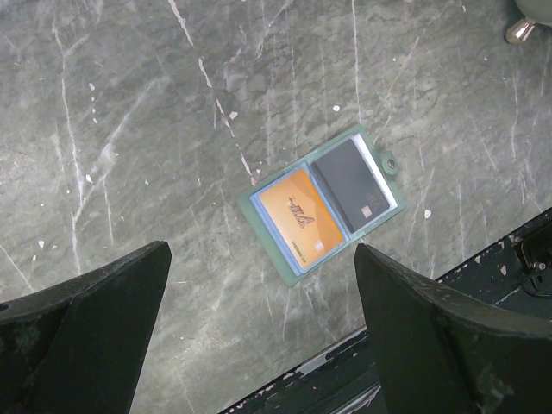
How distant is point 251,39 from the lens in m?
0.342

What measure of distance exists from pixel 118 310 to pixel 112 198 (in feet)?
0.728

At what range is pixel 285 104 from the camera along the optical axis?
0.348 meters

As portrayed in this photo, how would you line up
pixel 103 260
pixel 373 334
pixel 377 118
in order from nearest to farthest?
pixel 373 334
pixel 103 260
pixel 377 118

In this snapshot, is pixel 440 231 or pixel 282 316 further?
pixel 440 231

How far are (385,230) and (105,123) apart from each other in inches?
11.87

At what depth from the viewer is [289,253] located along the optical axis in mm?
339

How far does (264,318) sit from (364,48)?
311 mm

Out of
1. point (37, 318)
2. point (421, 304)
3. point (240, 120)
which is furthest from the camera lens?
point (240, 120)

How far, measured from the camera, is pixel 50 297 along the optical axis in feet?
0.277

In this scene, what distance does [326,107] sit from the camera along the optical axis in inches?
14.20

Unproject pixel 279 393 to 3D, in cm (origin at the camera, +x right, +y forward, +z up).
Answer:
(0.4, 33.2, -18.2)

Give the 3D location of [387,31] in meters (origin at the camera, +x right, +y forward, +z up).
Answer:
(0.129, 0.386, 0.205)

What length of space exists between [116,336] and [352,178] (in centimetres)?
29.0

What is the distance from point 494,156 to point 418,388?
41.4cm

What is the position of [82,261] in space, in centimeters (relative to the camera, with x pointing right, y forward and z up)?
(-16.8, 29.3, -4.6)

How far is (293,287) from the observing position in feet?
1.122

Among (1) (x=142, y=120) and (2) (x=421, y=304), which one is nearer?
(2) (x=421, y=304)

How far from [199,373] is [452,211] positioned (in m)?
0.329

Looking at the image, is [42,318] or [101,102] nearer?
[42,318]

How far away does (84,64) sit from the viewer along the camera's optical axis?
0.986 feet

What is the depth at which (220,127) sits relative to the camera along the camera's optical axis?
330 millimetres

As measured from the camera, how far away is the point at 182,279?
0.314m
